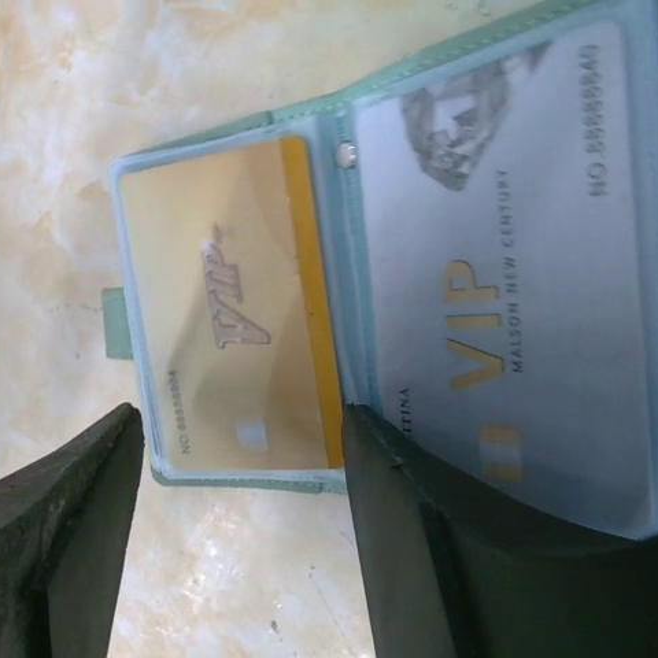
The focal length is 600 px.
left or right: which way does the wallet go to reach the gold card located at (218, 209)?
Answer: left
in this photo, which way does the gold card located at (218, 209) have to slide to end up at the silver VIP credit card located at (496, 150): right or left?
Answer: right
